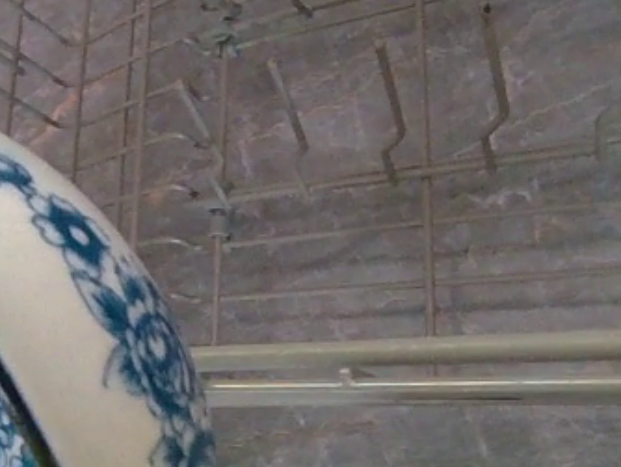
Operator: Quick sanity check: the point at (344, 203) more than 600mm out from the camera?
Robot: no
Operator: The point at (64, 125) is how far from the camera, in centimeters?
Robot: 48.5cm
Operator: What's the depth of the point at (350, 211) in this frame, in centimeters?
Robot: 39.9cm
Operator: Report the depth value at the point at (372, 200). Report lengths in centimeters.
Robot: 39.6cm
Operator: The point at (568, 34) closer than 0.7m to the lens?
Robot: yes
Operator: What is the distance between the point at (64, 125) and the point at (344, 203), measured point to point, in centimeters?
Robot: 21.2cm
